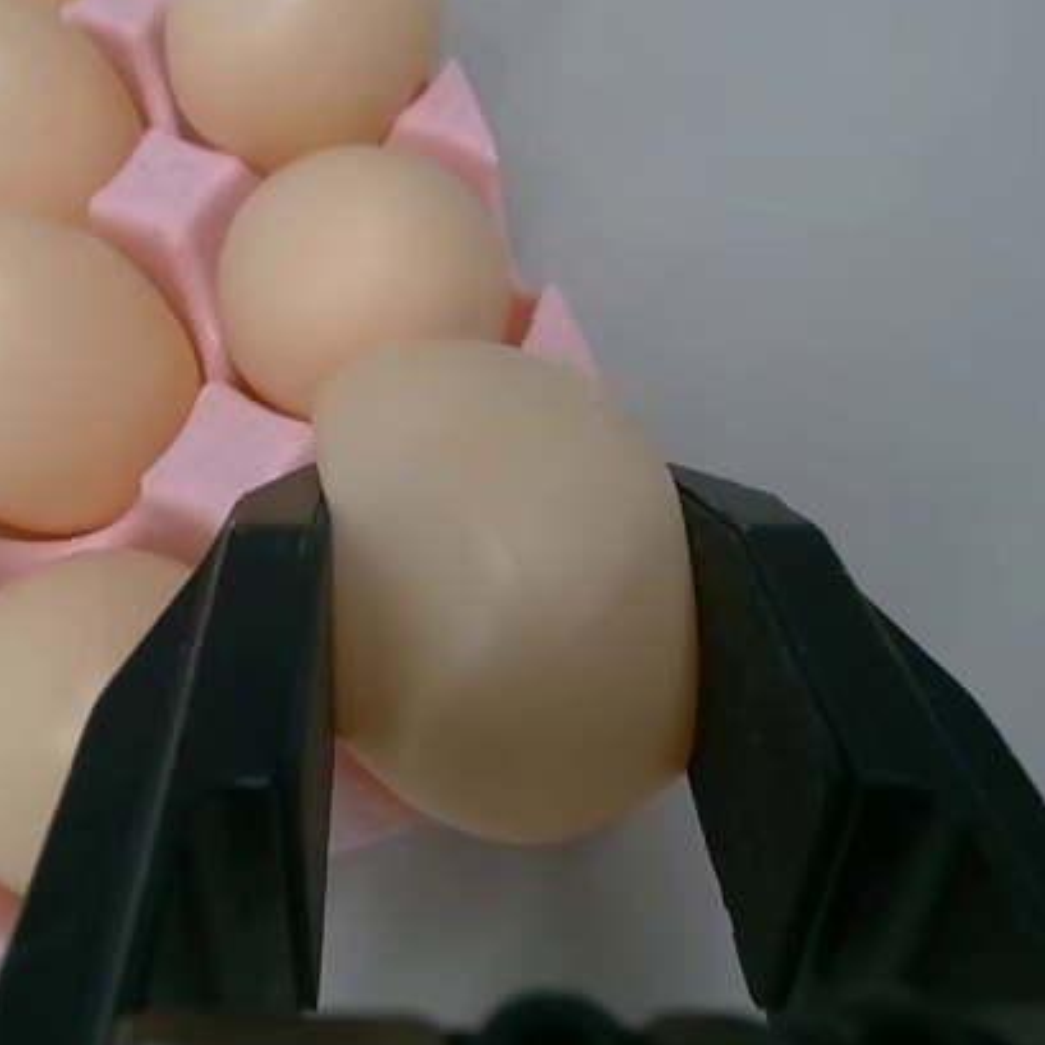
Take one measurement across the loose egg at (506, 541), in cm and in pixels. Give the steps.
Actual size ≈ 4.8 cm
Edges: (492, 343), (528, 842)
Size in pixels = √((528 − 492)² + (842 − 343)²) = 500 px
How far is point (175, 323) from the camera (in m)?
0.134
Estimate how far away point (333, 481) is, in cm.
9.4
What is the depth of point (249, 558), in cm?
7.9
